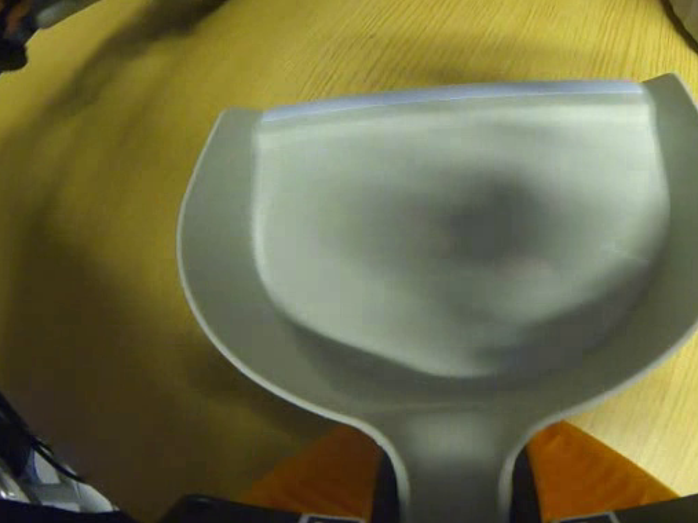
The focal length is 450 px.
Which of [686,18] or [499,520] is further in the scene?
[686,18]

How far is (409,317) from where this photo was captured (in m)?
0.16

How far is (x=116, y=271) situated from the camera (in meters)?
0.25

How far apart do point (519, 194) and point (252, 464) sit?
0.19 metres

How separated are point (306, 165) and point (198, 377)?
0.431ft

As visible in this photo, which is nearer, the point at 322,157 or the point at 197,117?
the point at 322,157

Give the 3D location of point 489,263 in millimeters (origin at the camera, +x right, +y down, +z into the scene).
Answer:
(52, 1, 157)

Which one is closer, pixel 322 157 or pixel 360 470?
pixel 360 470

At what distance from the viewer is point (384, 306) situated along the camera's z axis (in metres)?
0.17

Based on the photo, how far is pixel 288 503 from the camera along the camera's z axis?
0.295ft

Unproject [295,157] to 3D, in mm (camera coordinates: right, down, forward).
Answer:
(-25, -52, 192)

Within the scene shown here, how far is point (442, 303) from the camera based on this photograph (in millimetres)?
160

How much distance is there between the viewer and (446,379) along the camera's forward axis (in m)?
0.15

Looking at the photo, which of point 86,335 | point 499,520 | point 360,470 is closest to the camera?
point 499,520

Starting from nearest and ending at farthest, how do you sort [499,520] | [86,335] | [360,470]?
[499,520] < [360,470] < [86,335]

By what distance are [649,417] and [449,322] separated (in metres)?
0.10

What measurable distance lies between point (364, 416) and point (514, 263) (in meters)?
0.08

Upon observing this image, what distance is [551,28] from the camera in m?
0.20

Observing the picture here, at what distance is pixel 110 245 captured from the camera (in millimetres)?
254

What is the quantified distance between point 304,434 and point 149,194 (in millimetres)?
180

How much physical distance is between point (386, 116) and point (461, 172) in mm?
44

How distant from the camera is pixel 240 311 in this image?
15.7 centimetres

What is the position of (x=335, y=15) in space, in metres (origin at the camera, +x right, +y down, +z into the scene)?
(-0.018, -0.184, 0.254)
